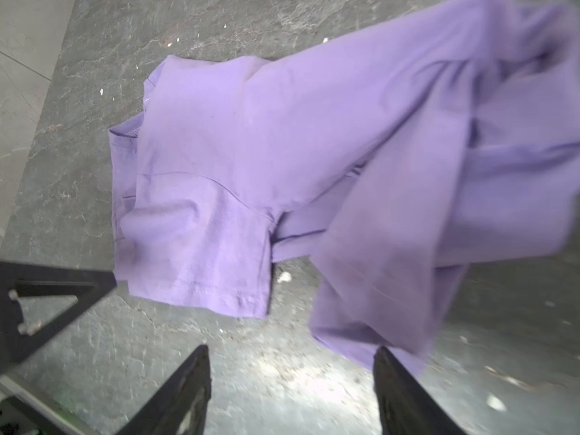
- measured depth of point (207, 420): 9 in.
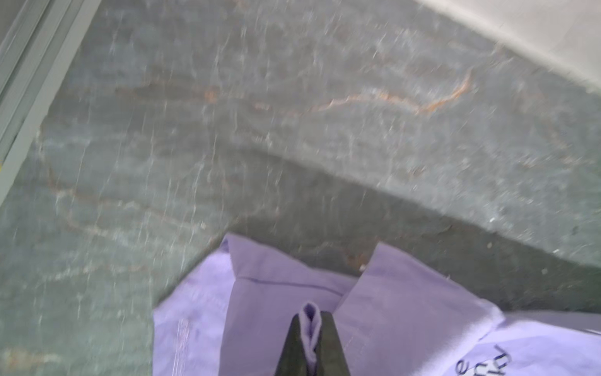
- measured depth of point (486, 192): 10 in.
